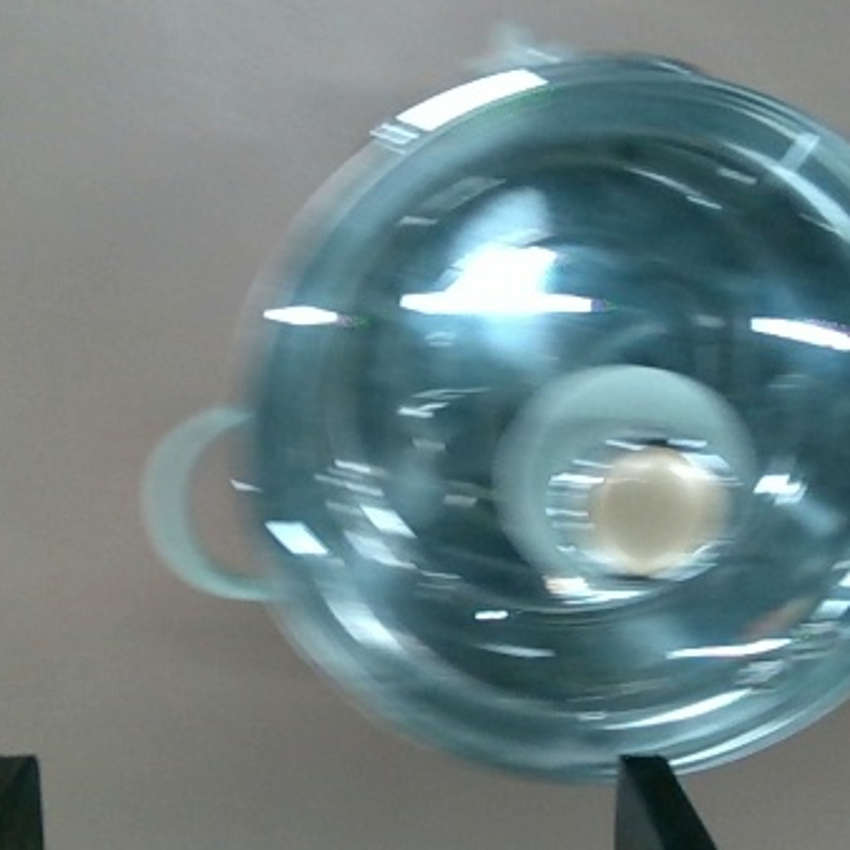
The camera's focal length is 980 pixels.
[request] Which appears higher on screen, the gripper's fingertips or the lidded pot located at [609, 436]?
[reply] The lidded pot located at [609, 436] is higher in the image.
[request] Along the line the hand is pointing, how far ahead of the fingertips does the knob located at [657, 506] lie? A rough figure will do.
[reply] Only counting the approach direction, the knob located at [657, 506] is forward of the fingertip plane by 127 millimetres.
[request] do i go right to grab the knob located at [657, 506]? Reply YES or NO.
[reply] YES.
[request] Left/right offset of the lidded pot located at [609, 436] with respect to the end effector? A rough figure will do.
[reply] The left/right gap between the gripper fingers and the lidded pot located at [609, 436] measures 75 millimetres to the right.
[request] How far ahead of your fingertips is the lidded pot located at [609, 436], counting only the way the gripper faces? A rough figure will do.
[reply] Measured along the approach axis, the fingertips are short of the lidded pot located at [609, 436] by 130 millimetres.
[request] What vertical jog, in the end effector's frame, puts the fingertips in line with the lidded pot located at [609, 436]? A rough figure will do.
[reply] From the hand camera's perspective, the lidded pot located at [609, 436] is offset from the gripper centerline by 43 millimetres up.
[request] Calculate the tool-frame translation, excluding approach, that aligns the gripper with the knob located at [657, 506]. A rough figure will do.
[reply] The alignment correction needed for the knob located at [657, 506] in the gripper's frame is 89 millimetres to the right and 22 millimetres up.
